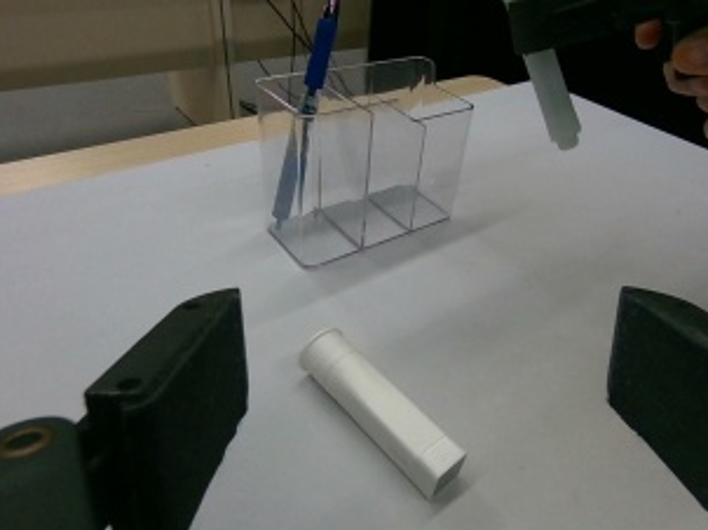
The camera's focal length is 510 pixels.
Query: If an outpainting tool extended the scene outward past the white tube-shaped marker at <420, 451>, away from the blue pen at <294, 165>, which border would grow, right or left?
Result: right
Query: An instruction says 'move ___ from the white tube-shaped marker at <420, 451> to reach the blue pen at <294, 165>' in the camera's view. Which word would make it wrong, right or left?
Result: right
